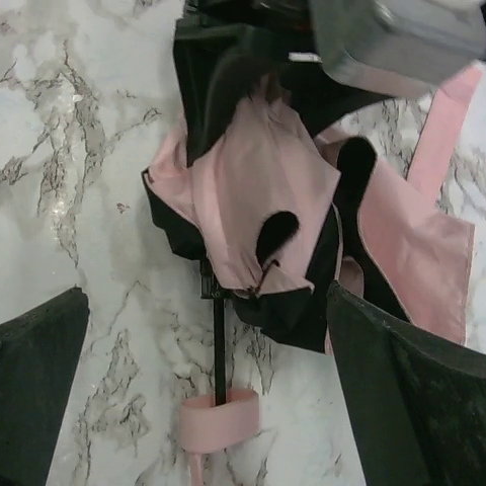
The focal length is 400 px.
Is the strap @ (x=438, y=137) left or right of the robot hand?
right
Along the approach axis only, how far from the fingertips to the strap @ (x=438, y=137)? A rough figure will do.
approximately 18 centimetres
